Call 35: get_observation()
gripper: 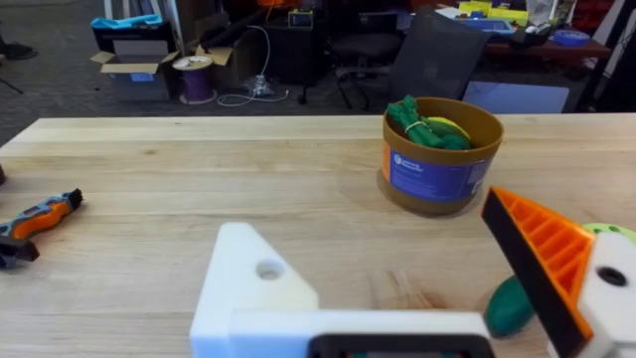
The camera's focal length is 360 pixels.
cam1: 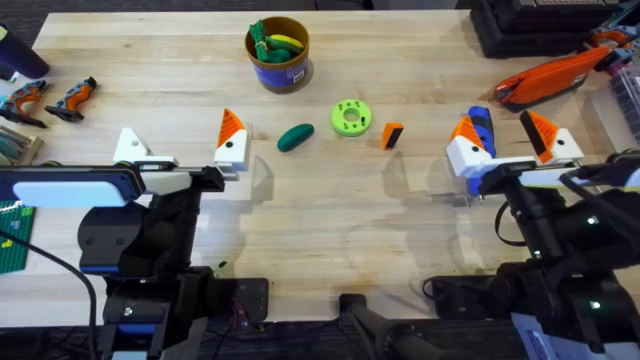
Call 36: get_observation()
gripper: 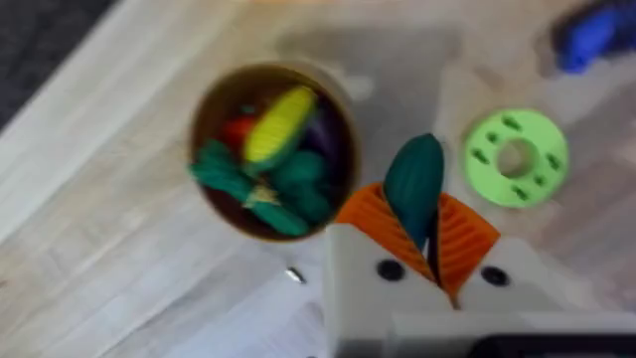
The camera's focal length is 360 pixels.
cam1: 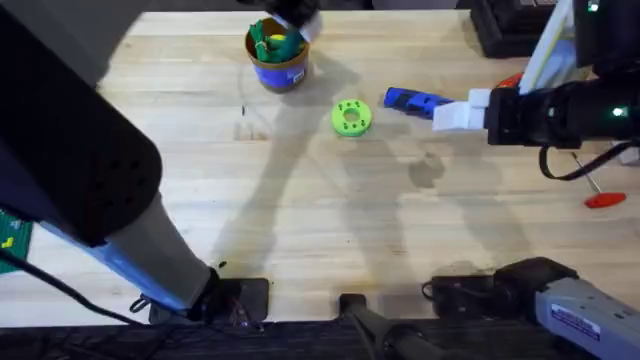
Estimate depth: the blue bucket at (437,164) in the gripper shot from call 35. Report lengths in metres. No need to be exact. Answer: 0.4 metres
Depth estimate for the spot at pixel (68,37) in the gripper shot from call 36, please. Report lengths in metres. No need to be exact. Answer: 1.3 metres
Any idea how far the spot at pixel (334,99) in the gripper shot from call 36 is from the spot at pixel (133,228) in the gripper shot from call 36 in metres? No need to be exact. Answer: 0.3 metres
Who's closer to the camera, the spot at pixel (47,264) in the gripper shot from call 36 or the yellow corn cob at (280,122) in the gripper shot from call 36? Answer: the yellow corn cob at (280,122) in the gripper shot from call 36
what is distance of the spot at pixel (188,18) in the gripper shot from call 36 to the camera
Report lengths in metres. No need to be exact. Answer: 0.4 metres
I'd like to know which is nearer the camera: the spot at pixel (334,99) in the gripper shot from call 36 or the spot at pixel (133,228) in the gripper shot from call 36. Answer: the spot at pixel (334,99) in the gripper shot from call 36
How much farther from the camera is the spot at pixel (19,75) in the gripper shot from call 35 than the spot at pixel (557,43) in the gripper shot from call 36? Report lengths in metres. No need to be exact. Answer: 3.1 metres
